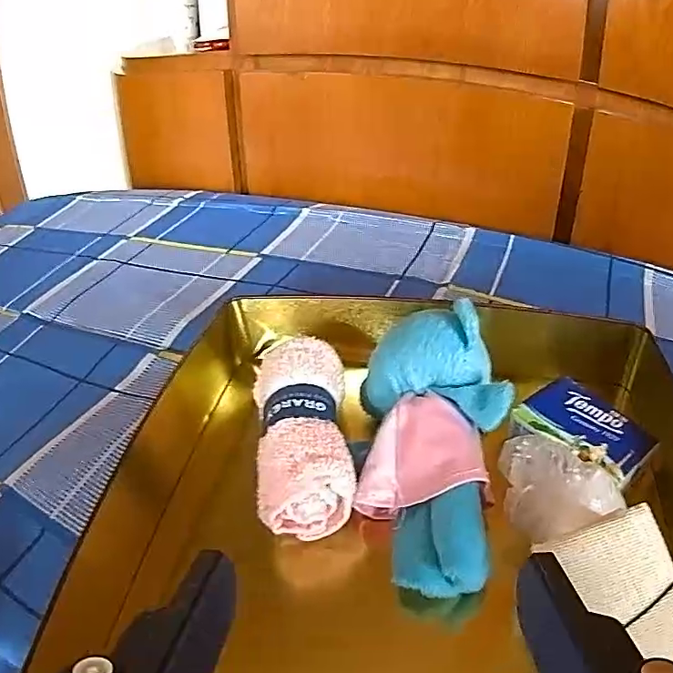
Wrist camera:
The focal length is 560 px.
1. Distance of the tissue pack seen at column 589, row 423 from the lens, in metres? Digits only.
0.285
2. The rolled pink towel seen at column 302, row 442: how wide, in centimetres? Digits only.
4.1
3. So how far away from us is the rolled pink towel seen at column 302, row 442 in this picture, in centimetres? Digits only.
25.8
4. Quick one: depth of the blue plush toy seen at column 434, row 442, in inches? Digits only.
10.0
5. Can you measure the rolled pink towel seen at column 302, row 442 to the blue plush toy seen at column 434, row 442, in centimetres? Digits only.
6.1
